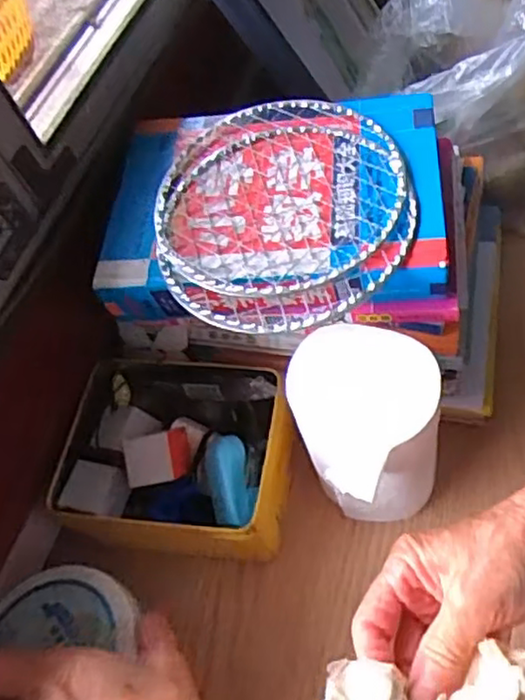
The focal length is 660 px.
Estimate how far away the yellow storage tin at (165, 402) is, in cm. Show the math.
Edges: (58, 459), (291, 459)
Actual span ≈ 16.3 cm
Apparent span = 291 − 58 = 233 px
Depth = focal length × actual span ÷ apparent span = 660 × 16.3 ÷ 233 = 46.2 cm
